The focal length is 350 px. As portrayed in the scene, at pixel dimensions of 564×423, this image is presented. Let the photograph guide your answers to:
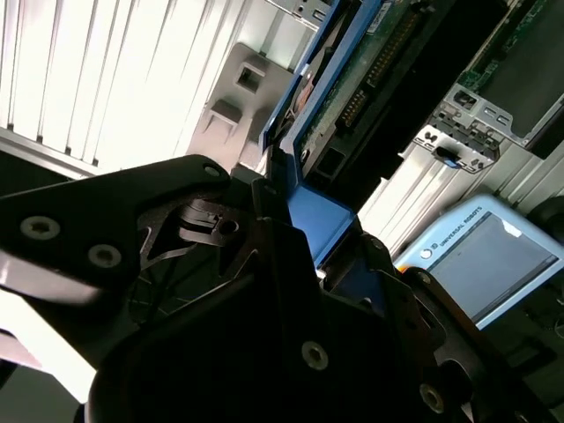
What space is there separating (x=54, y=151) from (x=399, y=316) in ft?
1.820

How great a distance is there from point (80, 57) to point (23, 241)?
1.549 ft

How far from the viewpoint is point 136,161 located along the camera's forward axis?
507mm

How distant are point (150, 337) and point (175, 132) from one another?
460 mm

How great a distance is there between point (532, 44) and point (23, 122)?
2.110ft

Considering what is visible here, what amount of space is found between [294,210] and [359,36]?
7.5 centimetres

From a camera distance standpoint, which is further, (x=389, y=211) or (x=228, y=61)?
(x=389, y=211)

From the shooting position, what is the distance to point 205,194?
0.334 ft

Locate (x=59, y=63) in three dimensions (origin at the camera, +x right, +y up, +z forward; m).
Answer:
(-0.283, 0.187, 0.441)

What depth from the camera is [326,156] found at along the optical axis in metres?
0.130

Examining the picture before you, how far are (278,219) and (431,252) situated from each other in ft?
1.625

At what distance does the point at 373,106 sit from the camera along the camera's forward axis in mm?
123

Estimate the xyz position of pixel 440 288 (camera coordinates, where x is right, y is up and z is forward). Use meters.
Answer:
(0.055, -0.027, 0.121)

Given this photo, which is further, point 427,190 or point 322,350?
point 427,190

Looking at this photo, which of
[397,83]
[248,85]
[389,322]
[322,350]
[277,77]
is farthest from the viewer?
[277,77]

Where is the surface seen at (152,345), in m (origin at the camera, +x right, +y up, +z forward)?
(-0.023, -0.024, 0.061)

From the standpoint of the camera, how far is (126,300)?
0.227 feet

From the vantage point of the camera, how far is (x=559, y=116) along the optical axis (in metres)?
0.296

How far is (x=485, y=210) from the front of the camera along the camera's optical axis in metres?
0.498

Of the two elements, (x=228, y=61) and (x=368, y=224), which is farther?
(x=368, y=224)

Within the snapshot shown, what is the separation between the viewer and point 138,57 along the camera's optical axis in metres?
0.436

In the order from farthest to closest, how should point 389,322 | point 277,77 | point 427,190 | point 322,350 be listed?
1. point 427,190
2. point 277,77
3. point 389,322
4. point 322,350

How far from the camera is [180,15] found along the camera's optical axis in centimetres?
41.2
